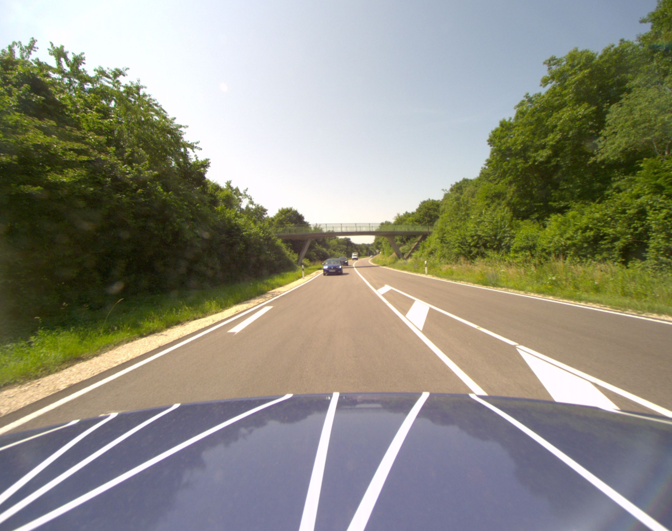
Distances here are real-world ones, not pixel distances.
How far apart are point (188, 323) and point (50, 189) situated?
16.3 ft

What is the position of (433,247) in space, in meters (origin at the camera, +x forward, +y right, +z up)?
(32.68, 12.09, 2.24)

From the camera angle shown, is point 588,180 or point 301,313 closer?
point 301,313

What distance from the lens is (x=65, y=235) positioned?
27.3 ft

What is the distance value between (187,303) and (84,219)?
12.8ft

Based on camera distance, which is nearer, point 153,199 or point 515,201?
point 153,199

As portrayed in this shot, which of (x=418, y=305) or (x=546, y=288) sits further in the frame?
(x=546, y=288)

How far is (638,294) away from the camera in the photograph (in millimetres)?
8311

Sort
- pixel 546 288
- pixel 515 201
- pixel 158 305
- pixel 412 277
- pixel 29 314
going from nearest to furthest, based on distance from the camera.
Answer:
pixel 29 314
pixel 158 305
pixel 546 288
pixel 412 277
pixel 515 201

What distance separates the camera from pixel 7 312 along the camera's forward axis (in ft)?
21.9

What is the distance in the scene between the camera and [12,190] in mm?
6455

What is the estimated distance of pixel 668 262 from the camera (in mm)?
9649

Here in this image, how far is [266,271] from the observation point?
2536cm

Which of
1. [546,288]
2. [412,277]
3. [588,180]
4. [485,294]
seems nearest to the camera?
[485,294]

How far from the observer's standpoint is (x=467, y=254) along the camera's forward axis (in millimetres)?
22798

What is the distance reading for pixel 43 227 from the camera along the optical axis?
23.8 feet

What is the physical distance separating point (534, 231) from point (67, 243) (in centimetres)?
2217

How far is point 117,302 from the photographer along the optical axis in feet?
30.8

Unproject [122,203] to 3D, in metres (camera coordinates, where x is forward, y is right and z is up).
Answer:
(8.59, -6.93, 2.00)

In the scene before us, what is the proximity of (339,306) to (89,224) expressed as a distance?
8.29 metres

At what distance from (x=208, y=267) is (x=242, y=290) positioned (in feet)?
15.7

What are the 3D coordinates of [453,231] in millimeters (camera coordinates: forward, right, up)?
(24004, 10673, 3045)

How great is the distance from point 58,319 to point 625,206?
21.9 m
